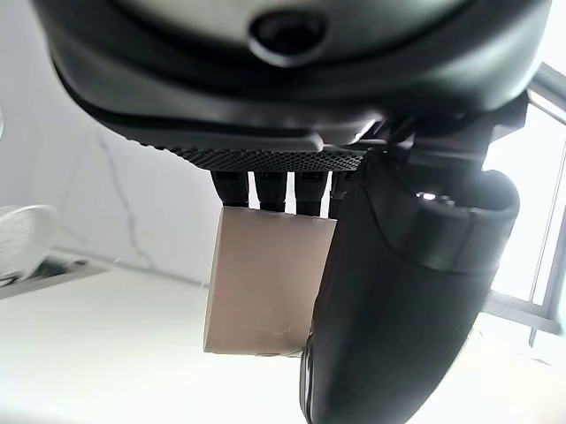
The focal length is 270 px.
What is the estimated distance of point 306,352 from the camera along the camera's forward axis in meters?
0.096

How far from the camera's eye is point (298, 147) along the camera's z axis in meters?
0.063

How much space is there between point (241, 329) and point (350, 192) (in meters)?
0.091

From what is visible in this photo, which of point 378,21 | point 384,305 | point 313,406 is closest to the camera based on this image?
point 378,21

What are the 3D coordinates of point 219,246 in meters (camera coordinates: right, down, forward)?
(-0.038, 0.012, 0.133)

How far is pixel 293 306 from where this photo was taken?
132mm

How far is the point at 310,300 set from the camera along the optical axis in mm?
134

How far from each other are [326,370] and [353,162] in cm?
6.4

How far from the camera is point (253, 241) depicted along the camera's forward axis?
133 mm

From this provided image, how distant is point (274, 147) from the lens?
0.211 ft

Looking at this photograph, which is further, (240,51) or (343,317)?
(343,317)

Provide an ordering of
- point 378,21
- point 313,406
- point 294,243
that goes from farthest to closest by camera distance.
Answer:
point 294,243, point 313,406, point 378,21

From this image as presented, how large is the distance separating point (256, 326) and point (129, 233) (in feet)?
2.131

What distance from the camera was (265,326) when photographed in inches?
5.05

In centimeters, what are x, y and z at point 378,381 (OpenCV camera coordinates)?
(2.2, 4.2, 7.0)

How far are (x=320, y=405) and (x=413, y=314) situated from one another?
47mm

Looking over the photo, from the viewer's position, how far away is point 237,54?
0.045m

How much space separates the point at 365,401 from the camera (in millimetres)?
75

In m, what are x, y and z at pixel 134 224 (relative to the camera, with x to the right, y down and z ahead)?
(-0.392, 0.006, 0.656)

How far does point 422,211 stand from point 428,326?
28 millimetres

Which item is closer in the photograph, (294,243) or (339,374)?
(339,374)

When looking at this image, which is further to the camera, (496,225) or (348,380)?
(348,380)
